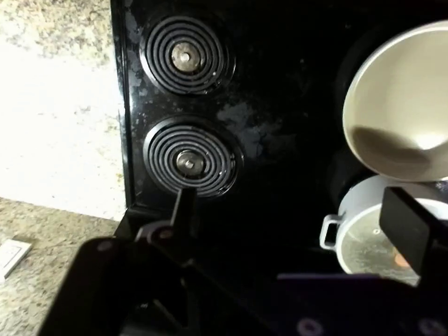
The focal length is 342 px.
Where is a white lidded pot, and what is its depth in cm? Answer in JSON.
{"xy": [356, 204], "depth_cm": 66.9}
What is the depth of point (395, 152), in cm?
66.4
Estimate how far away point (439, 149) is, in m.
0.657
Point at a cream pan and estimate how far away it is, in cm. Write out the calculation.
Pixel: (431, 93)
Edges: (433, 22), (433, 181)
Size in pixels = 181 - 22 = 159 px
Physical size ≈ 28.3 cm
Depth = focal length * physical size / size in pixels = 342 * 28.3 / 159 = 60.9 cm
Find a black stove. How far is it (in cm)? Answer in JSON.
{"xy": [282, 116], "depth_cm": 67.7}
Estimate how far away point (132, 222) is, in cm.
86.0
